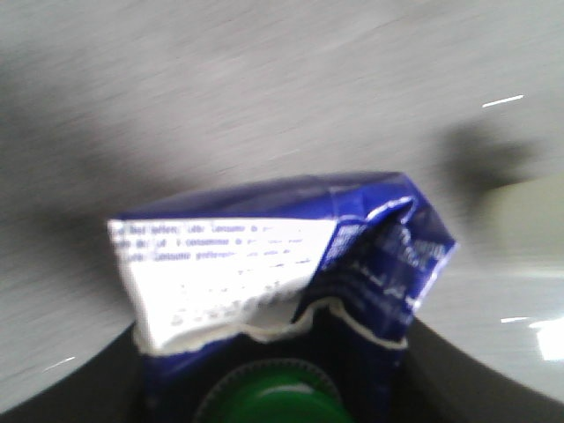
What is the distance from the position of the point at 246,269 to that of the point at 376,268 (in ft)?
0.08

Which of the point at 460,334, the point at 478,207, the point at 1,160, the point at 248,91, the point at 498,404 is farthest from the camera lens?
the point at 478,207

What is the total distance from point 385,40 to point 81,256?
301mm

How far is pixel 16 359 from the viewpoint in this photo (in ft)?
0.82

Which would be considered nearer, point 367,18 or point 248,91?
point 248,91

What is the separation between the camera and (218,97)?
32.4 cm

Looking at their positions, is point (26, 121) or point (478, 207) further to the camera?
point (478, 207)

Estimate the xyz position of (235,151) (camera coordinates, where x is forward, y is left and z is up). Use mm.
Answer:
(322, 35, 30)

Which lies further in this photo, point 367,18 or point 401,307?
point 367,18

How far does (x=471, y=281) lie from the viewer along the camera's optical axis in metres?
0.37

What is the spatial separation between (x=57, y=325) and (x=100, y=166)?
0.332 feet

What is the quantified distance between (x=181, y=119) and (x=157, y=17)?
0.08m

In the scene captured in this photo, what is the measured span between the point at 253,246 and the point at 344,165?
0.954ft

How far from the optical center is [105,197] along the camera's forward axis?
0.930ft

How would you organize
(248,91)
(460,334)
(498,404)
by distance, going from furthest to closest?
(460,334), (248,91), (498,404)

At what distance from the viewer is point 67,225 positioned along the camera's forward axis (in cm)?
27.3

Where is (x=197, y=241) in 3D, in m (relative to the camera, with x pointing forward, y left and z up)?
(0.062, 0.012, -0.007)

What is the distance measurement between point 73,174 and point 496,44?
403 mm

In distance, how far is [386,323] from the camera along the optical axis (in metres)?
0.07

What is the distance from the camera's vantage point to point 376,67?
0.38 meters

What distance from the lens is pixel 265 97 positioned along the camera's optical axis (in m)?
0.34

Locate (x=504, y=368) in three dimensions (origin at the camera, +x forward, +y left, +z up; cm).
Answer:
(36.6, -18.7, -14.9)

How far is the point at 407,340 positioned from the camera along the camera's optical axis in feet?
0.26
